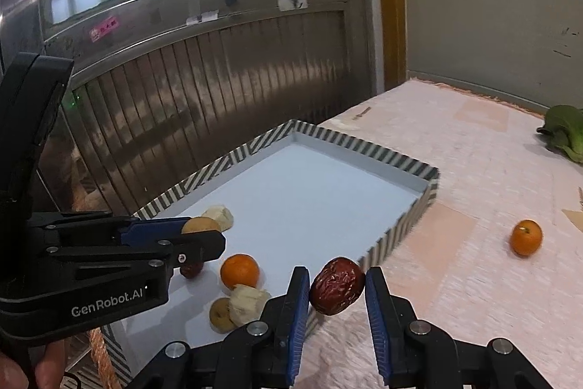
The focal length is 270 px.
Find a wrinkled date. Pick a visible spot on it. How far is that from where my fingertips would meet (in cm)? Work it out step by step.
Where the fingertips would meet: at (333, 281), depth: about 12.9 cm
Wrinkled date: at (337, 287), depth: about 11.5 cm
Forward = object depth - fingertip depth = 11.5 - 12.9 = -1.4 cm
Right of the fingertips: about 0.1 cm
Down from the fingertips: about -0.2 cm
Straight-line distance = sqrt(forward^2 + right^2 + down^2) = sqrt((-1.4)^2 + 0.1^2 + (-0.2)^2) = 1.4 cm
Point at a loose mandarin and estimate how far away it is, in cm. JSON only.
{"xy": [526, 238], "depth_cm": 19.7}
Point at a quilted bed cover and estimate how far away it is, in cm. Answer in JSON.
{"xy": [507, 291], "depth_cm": 18.6}
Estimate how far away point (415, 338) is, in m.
0.075
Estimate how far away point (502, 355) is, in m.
0.061
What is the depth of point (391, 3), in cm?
60.1
